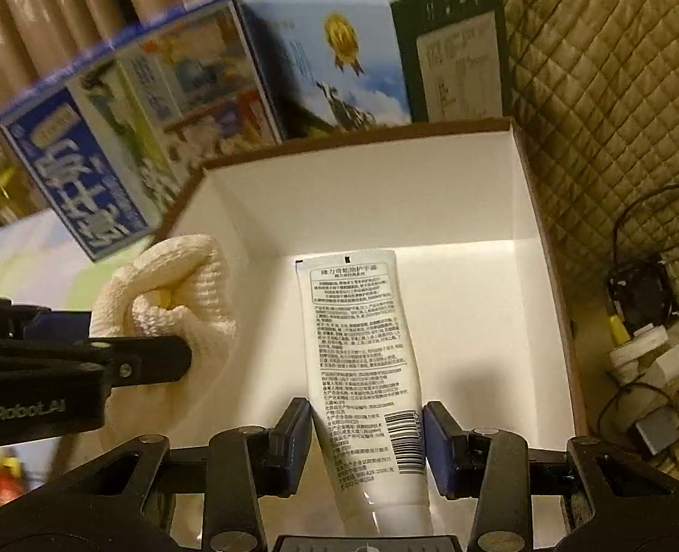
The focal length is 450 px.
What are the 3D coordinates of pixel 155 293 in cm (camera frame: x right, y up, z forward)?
(-8.0, -0.7, 18.8)

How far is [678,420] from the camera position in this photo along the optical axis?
1.607ft

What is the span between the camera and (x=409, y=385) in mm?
144

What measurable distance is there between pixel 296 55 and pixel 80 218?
30.5 centimetres

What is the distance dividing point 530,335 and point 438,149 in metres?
0.148

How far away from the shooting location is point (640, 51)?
0.416m

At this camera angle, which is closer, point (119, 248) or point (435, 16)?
point (435, 16)

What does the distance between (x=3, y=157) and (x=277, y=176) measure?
1.264 meters

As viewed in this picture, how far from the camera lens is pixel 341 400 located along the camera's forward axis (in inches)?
5.61

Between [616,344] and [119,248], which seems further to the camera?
[616,344]

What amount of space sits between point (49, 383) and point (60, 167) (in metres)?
0.422

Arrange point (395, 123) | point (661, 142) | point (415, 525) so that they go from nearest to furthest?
point (415, 525) → point (395, 123) → point (661, 142)

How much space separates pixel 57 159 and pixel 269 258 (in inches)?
10.52

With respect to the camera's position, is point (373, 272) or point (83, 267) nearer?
point (373, 272)

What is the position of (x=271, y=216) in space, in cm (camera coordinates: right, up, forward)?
(-5.8, 5.1, 39.0)

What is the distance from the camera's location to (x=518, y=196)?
0.308 meters

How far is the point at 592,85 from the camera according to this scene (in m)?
0.442

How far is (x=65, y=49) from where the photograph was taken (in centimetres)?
127.5

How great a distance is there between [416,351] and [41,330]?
0.242 metres

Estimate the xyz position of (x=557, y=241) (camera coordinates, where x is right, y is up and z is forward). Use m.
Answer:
(0.307, 0.052, 0.598)

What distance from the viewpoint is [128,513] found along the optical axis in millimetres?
59

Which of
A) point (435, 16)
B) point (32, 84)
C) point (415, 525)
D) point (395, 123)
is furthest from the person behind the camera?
point (32, 84)

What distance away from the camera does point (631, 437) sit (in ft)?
1.614
